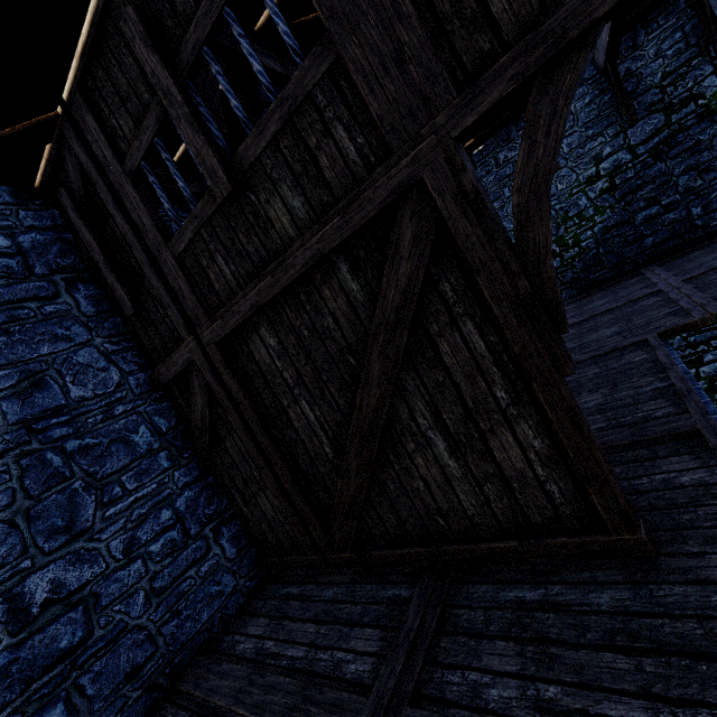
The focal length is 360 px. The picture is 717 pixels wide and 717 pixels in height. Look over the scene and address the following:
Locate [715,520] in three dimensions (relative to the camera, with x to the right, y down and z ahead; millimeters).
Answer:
(2428, 1102, 2439)

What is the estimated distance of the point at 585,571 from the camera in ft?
8.46

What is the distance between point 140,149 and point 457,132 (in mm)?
3112

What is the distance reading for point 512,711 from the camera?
6.61ft

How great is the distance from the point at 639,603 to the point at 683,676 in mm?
436

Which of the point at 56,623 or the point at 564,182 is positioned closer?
the point at 56,623

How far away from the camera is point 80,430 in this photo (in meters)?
4.02

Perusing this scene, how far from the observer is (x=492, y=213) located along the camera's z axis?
7.06ft

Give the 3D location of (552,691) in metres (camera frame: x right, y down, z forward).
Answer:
(1.09, 1.87, 2.01)

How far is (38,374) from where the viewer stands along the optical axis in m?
3.94

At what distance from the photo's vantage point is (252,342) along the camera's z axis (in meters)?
3.65

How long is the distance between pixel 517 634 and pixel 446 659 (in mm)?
522

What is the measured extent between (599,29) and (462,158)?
0.78 meters

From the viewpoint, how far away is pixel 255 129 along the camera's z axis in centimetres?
277

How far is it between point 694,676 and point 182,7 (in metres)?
5.36

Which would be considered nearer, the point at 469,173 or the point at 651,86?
the point at 469,173

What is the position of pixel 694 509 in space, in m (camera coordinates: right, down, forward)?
(2.43, 1.09, 2.60)

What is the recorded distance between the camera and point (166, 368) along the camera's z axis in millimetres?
4449

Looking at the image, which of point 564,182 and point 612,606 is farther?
point 564,182

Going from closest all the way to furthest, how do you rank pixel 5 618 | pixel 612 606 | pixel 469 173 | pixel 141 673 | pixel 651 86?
pixel 469 173 < pixel 612 606 < pixel 5 618 < pixel 141 673 < pixel 651 86

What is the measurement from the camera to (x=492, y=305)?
2291mm

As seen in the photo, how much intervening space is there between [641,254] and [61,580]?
48.1ft

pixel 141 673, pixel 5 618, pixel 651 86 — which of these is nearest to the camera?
pixel 5 618
